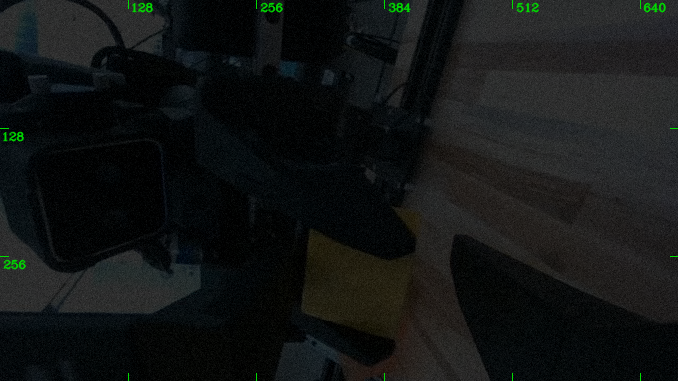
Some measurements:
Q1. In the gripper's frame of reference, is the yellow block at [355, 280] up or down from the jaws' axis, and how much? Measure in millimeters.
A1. 3 mm down

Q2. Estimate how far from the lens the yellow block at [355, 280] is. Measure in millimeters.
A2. ~100 mm

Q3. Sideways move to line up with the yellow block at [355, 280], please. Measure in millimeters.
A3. 7 mm to the left

